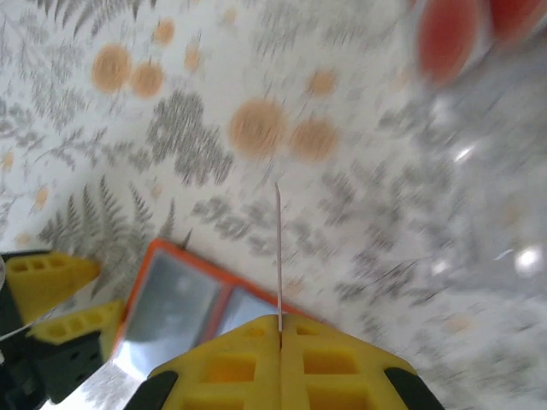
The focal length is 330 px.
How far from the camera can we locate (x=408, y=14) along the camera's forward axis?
203 millimetres

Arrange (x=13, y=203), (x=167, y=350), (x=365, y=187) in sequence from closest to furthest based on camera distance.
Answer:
(x=365, y=187) < (x=167, y=350) < (x=13, y=203)

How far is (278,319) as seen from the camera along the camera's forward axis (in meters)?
0.086

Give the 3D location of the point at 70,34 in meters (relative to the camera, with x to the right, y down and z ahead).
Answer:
(-0.185, -0.153, 0.296)

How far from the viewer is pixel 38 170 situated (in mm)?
302

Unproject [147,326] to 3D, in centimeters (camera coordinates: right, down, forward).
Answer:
(-9.2, 8.8, 23.8)

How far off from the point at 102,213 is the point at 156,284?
3.39 inches

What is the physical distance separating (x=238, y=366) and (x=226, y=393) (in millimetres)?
14

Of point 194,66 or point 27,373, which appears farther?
point 194,66

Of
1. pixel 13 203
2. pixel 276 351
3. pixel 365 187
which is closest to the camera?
pixel 276 351

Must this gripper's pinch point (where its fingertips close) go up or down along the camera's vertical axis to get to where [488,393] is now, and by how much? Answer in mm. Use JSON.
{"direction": "down", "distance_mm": 68}

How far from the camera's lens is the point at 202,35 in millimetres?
252

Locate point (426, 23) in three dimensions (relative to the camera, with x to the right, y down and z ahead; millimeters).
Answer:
(84, -101, 185)

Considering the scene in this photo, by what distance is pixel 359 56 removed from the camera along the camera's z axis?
0.213m

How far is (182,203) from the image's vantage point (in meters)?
0.250

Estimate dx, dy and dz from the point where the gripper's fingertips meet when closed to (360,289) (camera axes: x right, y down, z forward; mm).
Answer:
(51, 17, 113)

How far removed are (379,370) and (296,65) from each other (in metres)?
0.208

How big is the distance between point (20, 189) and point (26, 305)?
0.124m

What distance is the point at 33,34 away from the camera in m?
0.312

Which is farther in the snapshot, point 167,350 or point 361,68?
point 167,350

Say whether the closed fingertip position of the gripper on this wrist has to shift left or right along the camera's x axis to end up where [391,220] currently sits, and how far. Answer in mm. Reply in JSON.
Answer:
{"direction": "right", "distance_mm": 69}

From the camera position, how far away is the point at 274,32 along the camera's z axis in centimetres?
23.3

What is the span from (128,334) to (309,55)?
0.777 ft

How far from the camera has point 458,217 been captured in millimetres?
191

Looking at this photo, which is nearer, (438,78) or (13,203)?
(438,78)

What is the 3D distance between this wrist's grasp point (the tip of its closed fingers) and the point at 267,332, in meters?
0.015

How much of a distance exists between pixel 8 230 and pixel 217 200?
0.222 metres
